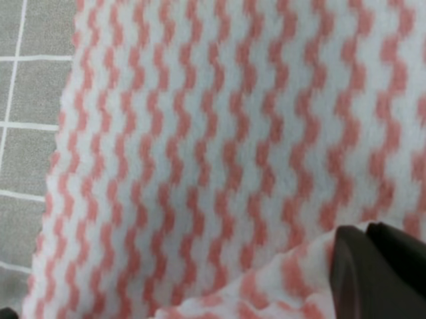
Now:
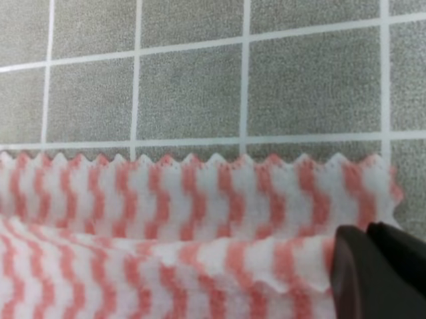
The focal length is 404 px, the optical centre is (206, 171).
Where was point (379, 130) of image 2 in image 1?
out of view
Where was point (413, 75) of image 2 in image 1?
out of view
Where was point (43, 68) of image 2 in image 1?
out of view
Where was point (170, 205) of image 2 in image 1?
[296, 22]
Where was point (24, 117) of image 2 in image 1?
out of view
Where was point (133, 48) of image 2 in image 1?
out of view
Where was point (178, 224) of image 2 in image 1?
[303, 39]
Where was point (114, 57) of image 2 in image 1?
out of view
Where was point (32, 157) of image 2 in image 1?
out of view
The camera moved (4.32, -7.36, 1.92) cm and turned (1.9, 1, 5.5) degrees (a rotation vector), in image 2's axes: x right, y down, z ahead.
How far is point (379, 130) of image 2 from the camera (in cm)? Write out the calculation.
In image 1: out of view, so can't triangulate
Depth ≈ 13.2 cm
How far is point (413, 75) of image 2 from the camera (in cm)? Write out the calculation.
In image 1: out of view, so can't triangulate
Depth ≈ 13.0 cm
